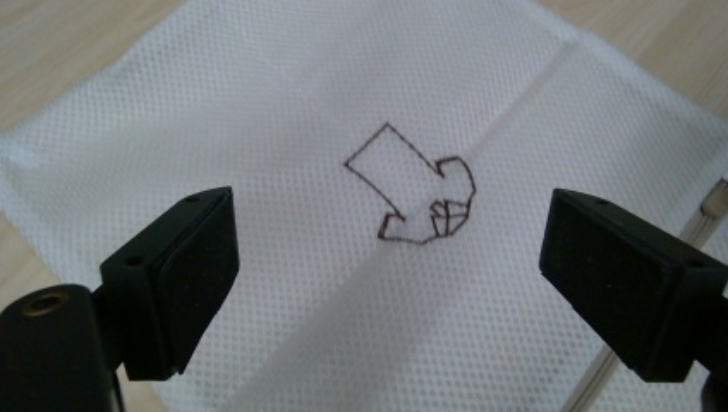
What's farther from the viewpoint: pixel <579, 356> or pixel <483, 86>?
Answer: Pixel <483, 86> lies farther out.
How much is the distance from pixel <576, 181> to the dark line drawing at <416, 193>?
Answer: Around 9.0 centimeters.
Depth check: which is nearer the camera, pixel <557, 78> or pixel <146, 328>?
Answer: pixel <146, 328>
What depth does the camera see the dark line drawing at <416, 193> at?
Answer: Roughly 20.1 centimeters.
